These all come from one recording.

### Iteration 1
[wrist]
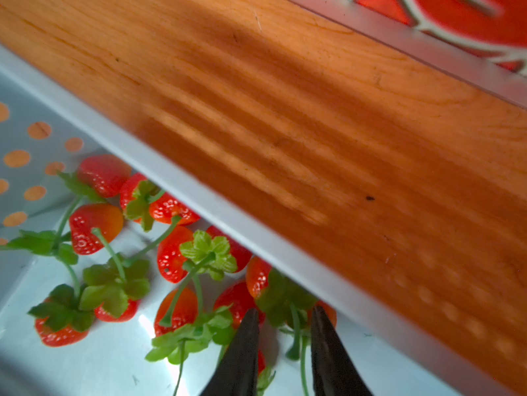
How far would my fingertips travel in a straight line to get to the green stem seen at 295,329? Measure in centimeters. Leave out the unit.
1.5

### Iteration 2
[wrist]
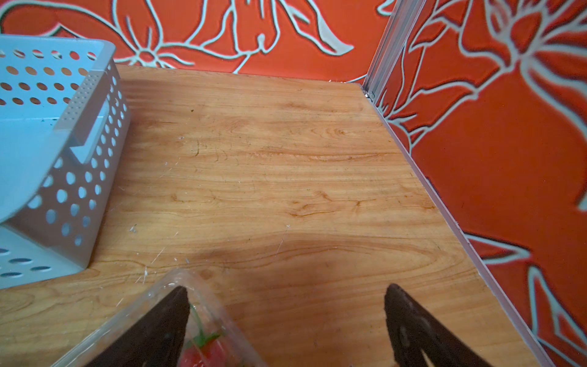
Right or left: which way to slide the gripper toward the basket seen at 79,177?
left
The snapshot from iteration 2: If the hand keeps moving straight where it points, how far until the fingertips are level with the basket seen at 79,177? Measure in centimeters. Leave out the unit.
7.7
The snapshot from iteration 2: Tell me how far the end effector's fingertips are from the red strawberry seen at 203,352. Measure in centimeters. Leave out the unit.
9.3
